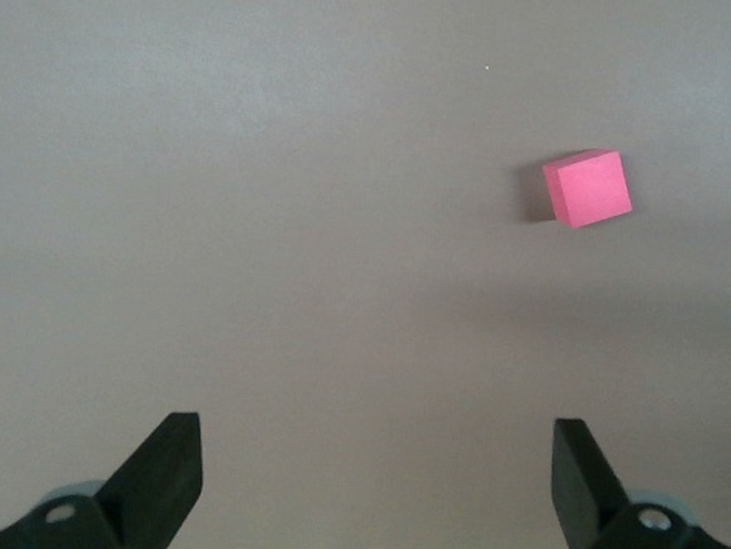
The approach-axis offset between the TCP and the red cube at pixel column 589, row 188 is 400 mm.
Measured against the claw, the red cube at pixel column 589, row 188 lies right.
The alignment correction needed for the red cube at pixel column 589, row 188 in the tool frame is 172 mm right and 62 mm up.
